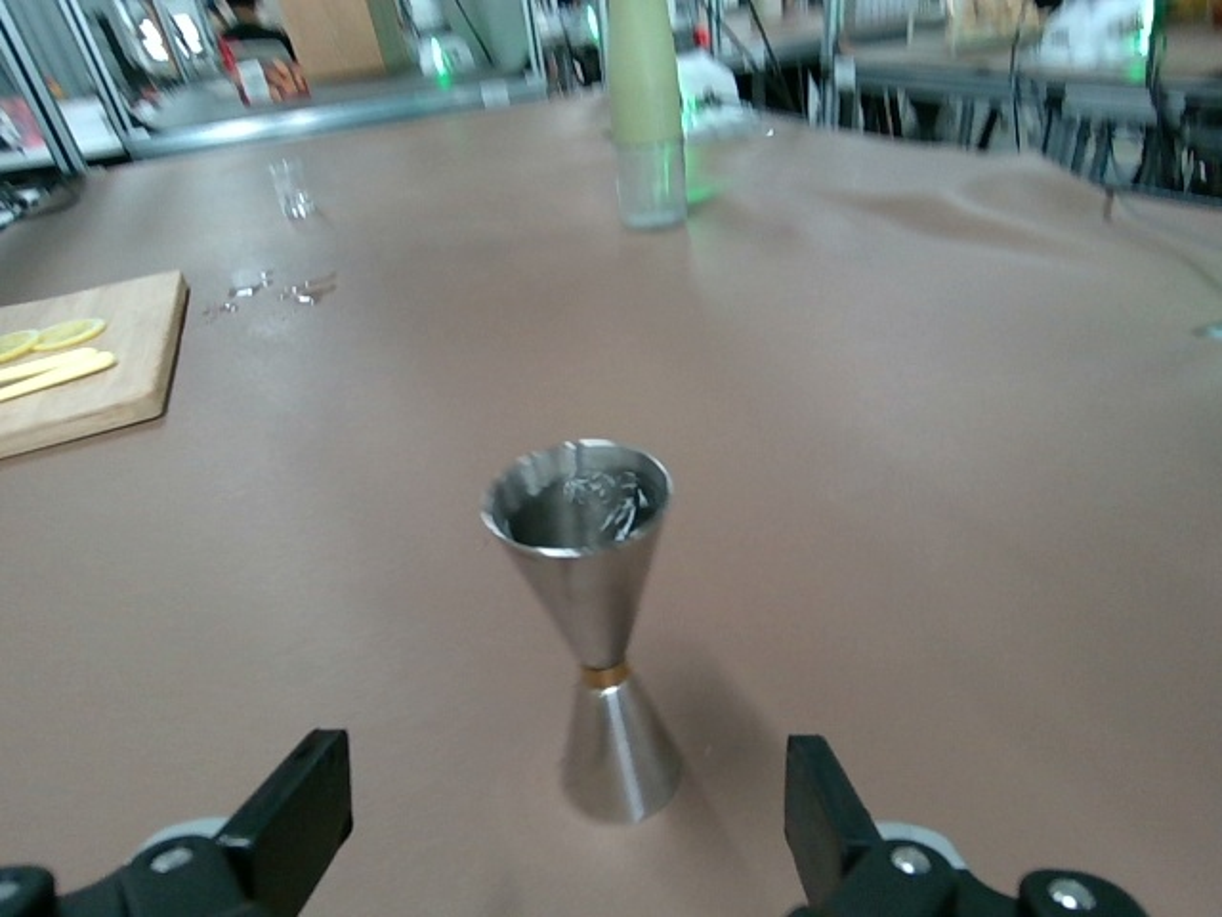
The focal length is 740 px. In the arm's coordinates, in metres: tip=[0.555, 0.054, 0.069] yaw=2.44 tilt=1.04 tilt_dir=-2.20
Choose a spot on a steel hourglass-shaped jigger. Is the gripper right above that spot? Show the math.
Steel hourglass-shaped jigger: pixel (590, 610)
Going straight down, the gripper lands at: (615, 905)
Gap right in the picture ≈ 0.003 m
Gap up in the picture ≈ 0.039 m
Picture right, in the arm's axes = (cos(yaw), sin(yaw)) = (cos(2.44), sin(2.44)) = (-0.764, 0.645)
Picture up, in the arm's axes = (-sin(yaw), cos(yaw)) = (-0.645, -0.764)
Move = gap right × picture right + gap up × picture up = 0.003 × (-0.764, 0.645) + 0.039 × (-0.645, -0.764) = (-0.027, -0.028) m
New position = tip + move = (0.555, 0.054) + (-0.027, -0.028) = (0.528, 0.026) m
Distance to move = √((-0.027)² + (-0.028)²) = 0.039 m
Lined up (within 0.02 m)? 0.039 ≥ 0.02, so no
